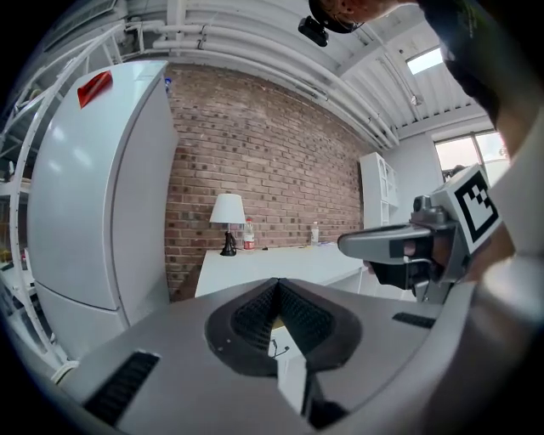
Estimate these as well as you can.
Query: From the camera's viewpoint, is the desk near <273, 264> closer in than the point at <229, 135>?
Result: Yes.
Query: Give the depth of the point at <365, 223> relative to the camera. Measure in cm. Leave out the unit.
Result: 147
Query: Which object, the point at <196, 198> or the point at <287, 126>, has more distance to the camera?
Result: point at <287, 126>
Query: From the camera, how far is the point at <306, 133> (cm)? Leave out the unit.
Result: 120
